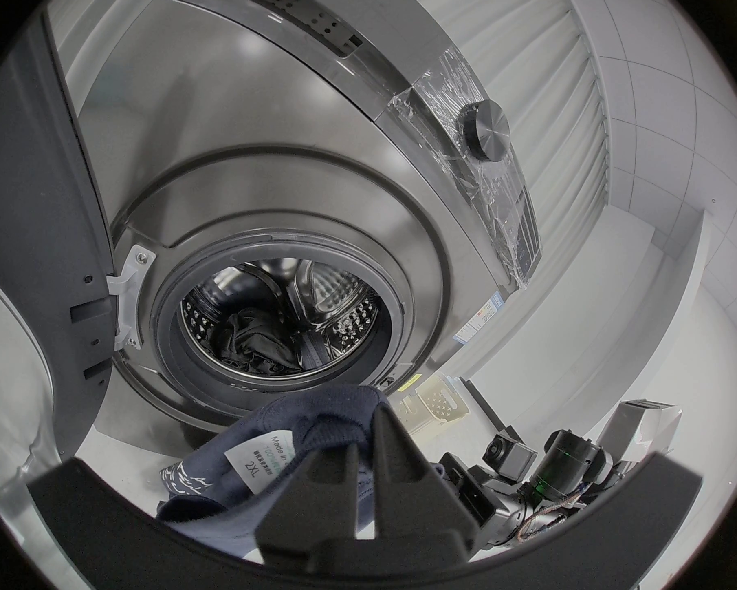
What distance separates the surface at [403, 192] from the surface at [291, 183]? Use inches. 3.7 inches
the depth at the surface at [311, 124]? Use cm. 11.6 centimeters
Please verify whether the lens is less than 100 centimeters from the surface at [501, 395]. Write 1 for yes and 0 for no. 0
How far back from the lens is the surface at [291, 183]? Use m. 0.143 meters
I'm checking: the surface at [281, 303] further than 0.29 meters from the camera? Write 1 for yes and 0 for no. 1
